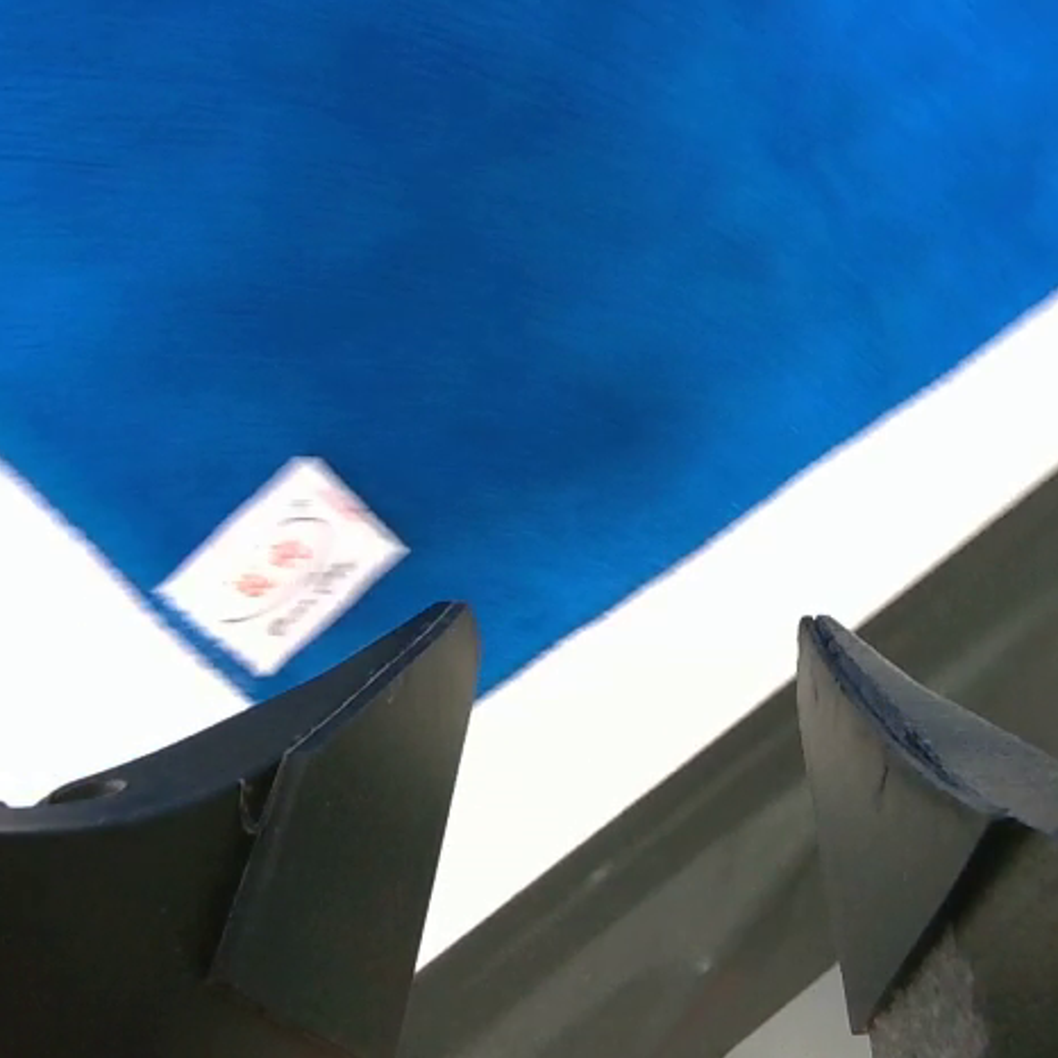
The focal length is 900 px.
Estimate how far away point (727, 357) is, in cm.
18.2
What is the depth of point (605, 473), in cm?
18.2
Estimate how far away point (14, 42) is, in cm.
11.5
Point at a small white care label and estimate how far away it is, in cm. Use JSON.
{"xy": [284, 564], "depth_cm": 16.6}
